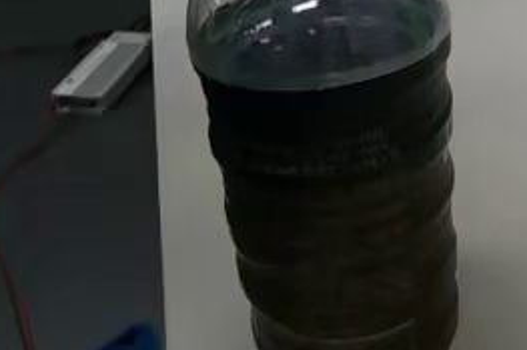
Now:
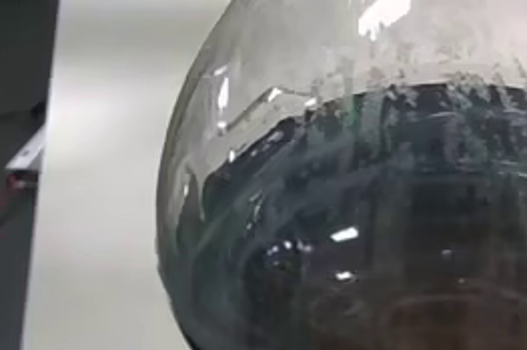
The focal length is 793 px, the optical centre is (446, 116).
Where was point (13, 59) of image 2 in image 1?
out of view
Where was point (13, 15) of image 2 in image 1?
out of view
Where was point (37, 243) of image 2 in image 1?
[157, 82]
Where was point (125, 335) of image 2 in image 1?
hidden
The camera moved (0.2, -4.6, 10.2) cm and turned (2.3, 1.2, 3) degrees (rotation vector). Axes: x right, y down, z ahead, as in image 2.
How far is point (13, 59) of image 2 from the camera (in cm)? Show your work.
In image 1: out of view, so can't triangulate
Depth ~ 247.1 cm
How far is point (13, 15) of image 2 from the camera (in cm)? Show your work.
In image 1: out of view, so can't triangulate
Depth ~ 279.5 cm
